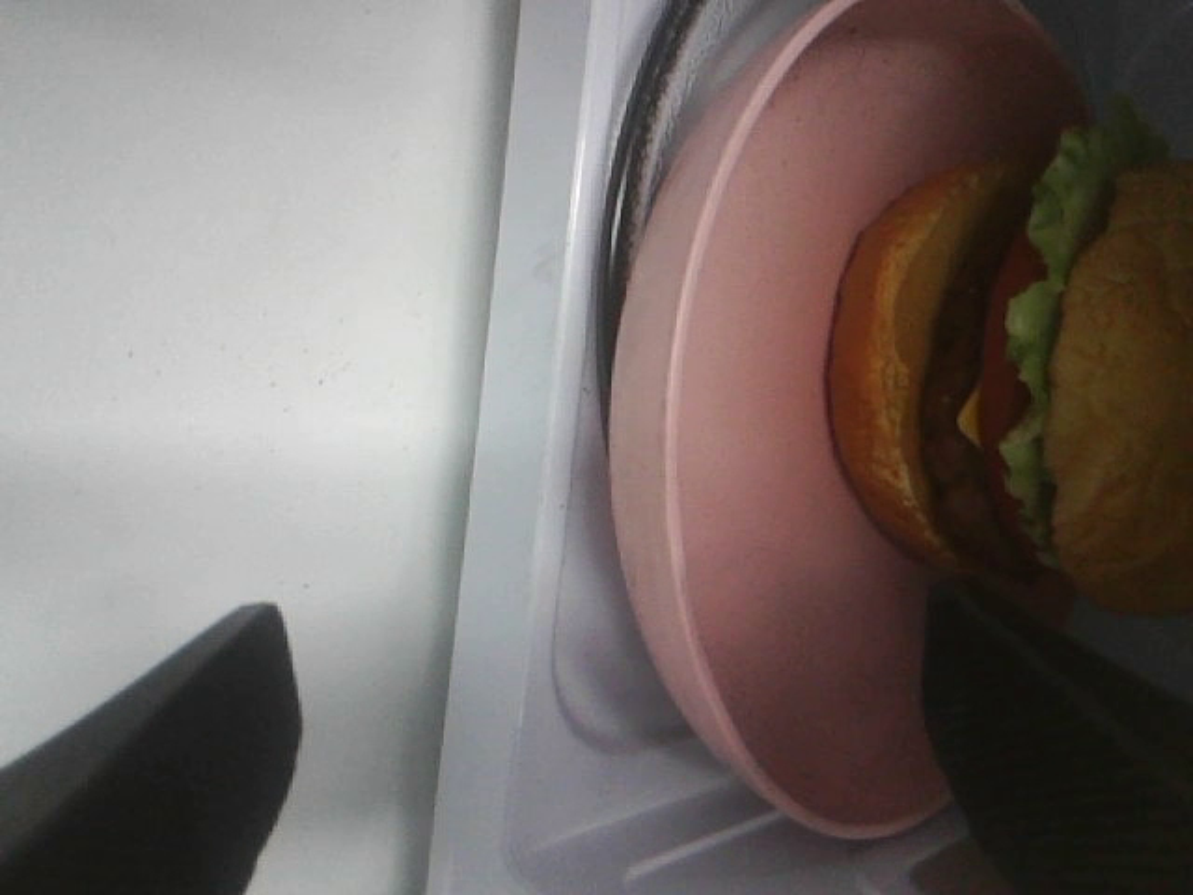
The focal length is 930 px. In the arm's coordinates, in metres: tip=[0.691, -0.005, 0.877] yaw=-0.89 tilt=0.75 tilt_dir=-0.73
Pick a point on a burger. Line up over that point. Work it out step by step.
Burger: pixel (1044, 357)
Going straight down, the gripper lands at: (245, 469)
Offset right in the image ~ 0.120 m
Offset up in the image ~ 0.025 m
Image right, in the arm's axes = (cos(yaw), sin(yaw)) = (cos(-0.89), sin(-0.89)) = (0.629, -0.777)
Image up, in the arm's axes = (-sin(yaw), cos(yaw)) = (0.777, 0.629)
Move = offset right * image right + offset up * image up = 0.120 * (0.629, -0.777) + 0.025 * (0.777, 0.629) = (0.095, -0.078) m
New position = tip + move = (0.691, -0.005) + (0.095, -0.078) = (0.786, -0.083) m
Length of the move = sqrt(0.095**2 + (-0.078)**2) = 0.123 m
Lined up already (within 0.02 m)? 0.123 >= 0.02, so no
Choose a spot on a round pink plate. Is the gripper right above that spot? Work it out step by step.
Round pink plate: pixel (746, 468)
Going straight down, the gripper lands at: (245, 469)
Offset right in the image ~ 0.100 m
Offset up in the image ~ -0.009 m
Image right, in the arm's axes = (cos(yaw), sin(yaw)) = (cos(-0.89), sin(-0.89)) = (0.629, -0.777)
Image up, in the arm's axes = (-sin(yaw), cos(yaw)) = (0.777, 0.629)
Move = offset right * image right + offset up * image up = 0.100 * (0.629, -0.777) + (-0.009) * (0.777, 0.629) = (0.056, -0.083) m
New position = tip + move = (0.691, -0.005) + (0.056, -0.083) = (0.747, -0.088) m
Length of the move = sqrt(0.056**2 + (-0.083)**2) = 0.100 m
Lined up (within 0.02 m)? 0.100 >= 0.02, so no
